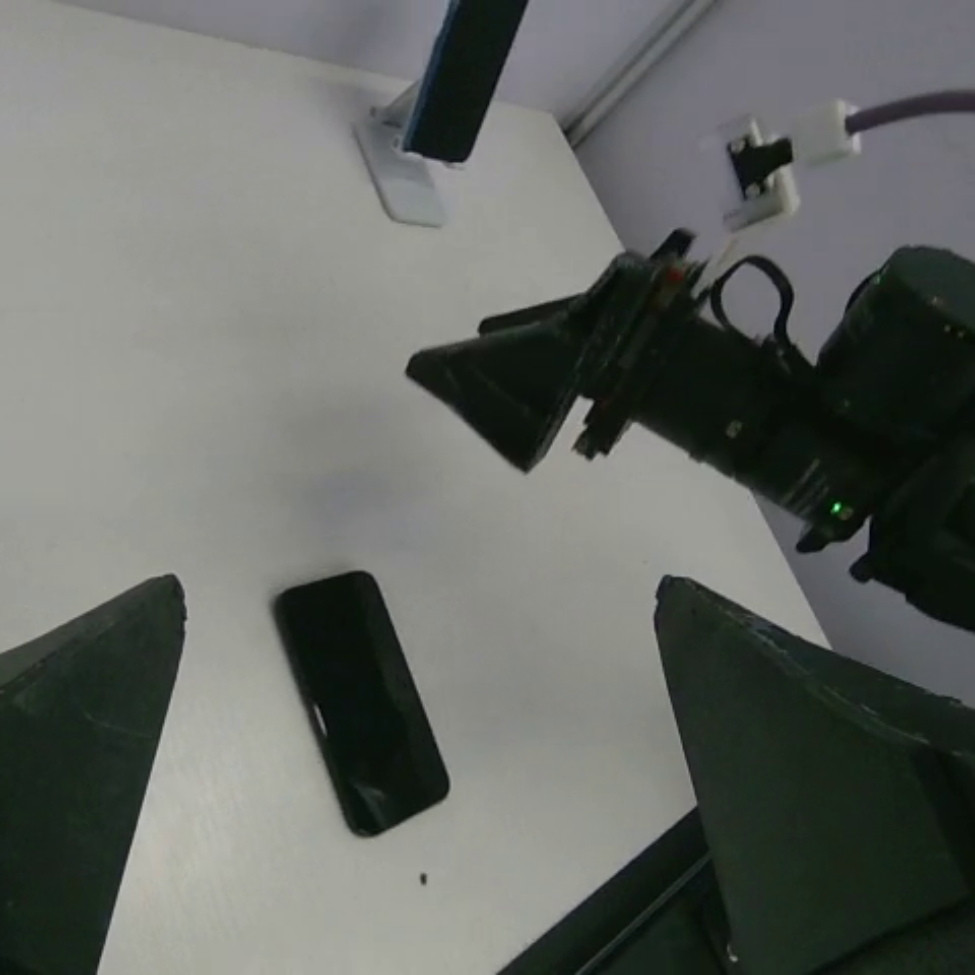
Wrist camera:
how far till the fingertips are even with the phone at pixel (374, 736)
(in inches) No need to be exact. around 4 inches
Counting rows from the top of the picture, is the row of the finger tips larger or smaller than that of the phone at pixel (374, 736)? smaller
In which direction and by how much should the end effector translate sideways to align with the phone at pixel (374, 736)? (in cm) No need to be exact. left: 3 centimetres
